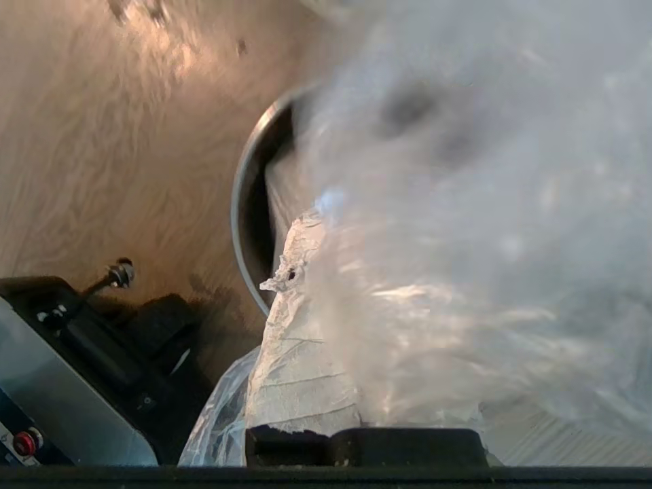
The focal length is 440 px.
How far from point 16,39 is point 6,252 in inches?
14.28

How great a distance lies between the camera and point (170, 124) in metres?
0.647

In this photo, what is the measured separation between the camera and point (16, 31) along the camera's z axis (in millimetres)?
693

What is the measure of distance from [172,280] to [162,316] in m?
0.101

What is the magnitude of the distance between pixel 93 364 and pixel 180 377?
0.199 meters

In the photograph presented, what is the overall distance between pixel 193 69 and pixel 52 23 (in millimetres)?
271

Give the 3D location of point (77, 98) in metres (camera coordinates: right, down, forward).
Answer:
(-0.401, -0.234, 0.680)

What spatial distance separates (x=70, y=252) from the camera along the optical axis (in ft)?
2.323

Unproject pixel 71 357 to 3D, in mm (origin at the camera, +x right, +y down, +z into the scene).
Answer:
(-265, 118, 439)

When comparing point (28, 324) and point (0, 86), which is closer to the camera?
point (28, 324)

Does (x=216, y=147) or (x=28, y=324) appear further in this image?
(x=216, y=147)

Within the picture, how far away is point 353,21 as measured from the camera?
1.831 feet

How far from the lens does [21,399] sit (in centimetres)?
45.0

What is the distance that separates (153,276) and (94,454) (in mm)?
298

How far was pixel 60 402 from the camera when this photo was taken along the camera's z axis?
436 millimetres

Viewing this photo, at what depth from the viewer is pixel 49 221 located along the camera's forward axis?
712 mm

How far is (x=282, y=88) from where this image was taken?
0.602 m

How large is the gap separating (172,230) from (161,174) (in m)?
0.087

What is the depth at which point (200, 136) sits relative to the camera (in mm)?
638

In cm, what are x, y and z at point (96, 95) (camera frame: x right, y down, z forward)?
(-36.5, -23.6, 67.2)

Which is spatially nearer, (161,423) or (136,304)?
(161,423)
